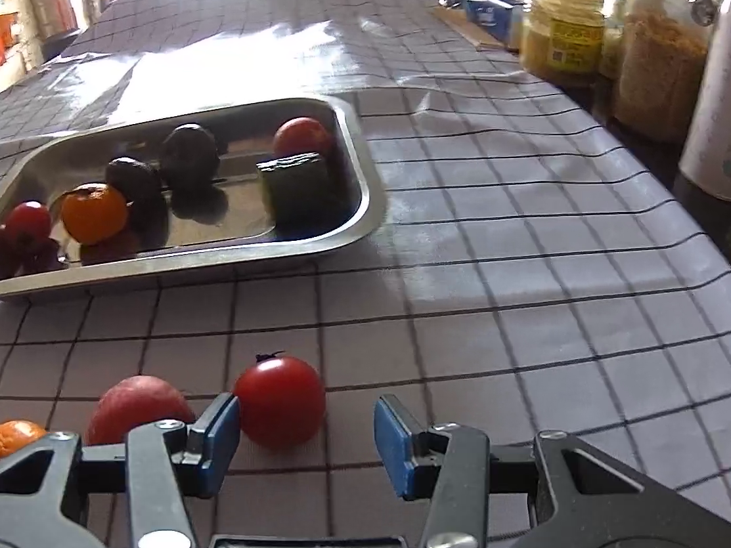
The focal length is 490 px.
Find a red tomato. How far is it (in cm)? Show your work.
Location: (282, 398)
Edges: (271, 356), (291, 447)
Apparent size = sqrt((291 - 271)^2 + (447 - 356)^2) = 93 px
Actual size ≈ 3.4 cm
Distance = focal length * actual size / apparent size = 490 * 3.4 / 93 = 17.9 cm
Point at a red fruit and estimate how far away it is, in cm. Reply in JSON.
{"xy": [139, 400], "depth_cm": 15.4}
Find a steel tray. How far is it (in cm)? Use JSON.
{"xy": [230, 231], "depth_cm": 27.8}
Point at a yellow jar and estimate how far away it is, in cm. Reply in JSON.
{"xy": [562, 33], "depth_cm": 37.5}
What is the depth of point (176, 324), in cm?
22.8
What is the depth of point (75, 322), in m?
0.23
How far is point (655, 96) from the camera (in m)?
0.31
